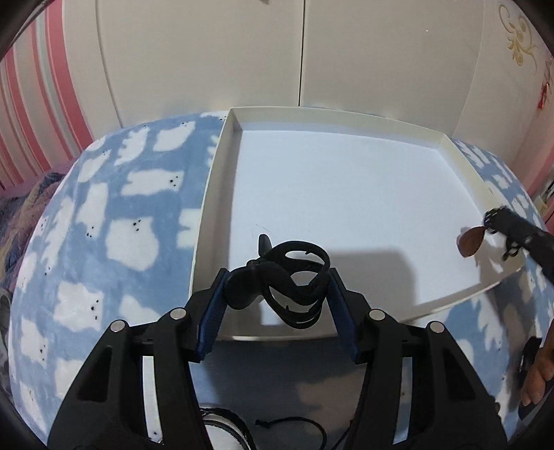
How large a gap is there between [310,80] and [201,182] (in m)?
0.23

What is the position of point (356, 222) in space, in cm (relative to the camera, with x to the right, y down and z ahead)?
(6.8, -0.2, 17.5)

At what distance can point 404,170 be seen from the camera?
0.733 ft

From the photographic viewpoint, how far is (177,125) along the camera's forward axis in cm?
26.1

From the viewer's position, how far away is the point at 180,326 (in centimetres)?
6.6

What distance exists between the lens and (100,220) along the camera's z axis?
16.2 cm

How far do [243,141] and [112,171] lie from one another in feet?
0.57

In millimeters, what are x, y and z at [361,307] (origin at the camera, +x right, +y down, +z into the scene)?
(34, 34, 78)

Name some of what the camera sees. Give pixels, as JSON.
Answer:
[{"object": "brown pendant", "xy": [470, 241]}]

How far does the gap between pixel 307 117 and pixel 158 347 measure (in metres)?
0.26

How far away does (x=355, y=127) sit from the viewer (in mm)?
248

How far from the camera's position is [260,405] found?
92 millimetres

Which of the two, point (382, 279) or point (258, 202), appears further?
point (258, 202)

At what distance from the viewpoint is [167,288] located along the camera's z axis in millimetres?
133

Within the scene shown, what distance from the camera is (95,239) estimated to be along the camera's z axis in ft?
0.49

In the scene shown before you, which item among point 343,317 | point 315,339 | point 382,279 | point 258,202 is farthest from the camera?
point 258,202

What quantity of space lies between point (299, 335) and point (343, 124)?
0.24 m

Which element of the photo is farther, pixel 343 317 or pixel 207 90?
pixel 207 90
